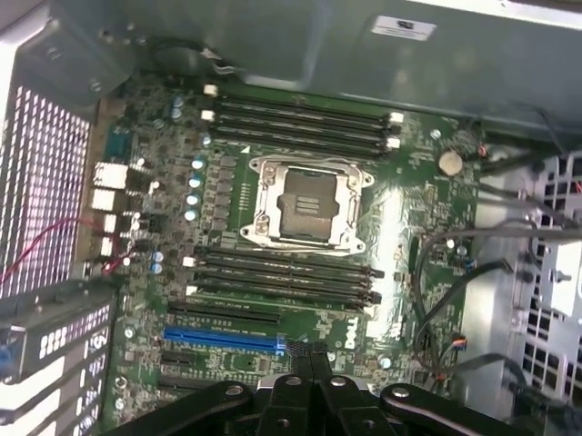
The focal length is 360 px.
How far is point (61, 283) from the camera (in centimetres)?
24.3

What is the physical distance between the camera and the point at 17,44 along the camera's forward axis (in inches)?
6.13

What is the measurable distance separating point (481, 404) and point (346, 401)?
0.295 metres

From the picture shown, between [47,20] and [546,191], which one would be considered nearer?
[47,20]

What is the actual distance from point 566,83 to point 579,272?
118 millimetres

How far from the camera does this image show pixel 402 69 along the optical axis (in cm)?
23.5

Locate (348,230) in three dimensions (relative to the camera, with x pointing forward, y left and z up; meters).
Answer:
(0.294, -0.048, -0.007)

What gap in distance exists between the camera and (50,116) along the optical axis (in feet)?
0.680

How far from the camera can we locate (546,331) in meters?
0.292

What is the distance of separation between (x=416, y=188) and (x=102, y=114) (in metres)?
0.253

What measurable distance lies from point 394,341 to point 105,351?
0.767ft

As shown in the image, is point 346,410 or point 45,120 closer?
point 346,410

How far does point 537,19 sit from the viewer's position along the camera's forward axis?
15.3 centimetres

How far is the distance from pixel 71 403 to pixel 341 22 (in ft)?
0.962

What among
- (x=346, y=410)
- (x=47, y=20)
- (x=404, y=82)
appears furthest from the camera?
(x=404, y=82)

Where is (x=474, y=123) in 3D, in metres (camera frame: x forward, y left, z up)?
(0.299, -0.155, 0.084)

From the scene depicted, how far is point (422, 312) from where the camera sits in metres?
0.291

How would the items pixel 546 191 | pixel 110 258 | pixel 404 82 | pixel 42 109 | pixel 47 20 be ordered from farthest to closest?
pixel 546 191 → pixel 110 258 → pixel 404 82 → pixel 42 109 → pixel 47 20

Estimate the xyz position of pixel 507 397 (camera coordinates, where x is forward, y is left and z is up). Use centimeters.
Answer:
(31.5, -19.4, -15.6)

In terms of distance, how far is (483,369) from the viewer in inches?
12.52

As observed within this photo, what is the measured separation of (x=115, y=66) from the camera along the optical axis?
0.731 ft

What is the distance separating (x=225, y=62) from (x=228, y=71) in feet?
0.038

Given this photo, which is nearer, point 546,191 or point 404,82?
point 404,82
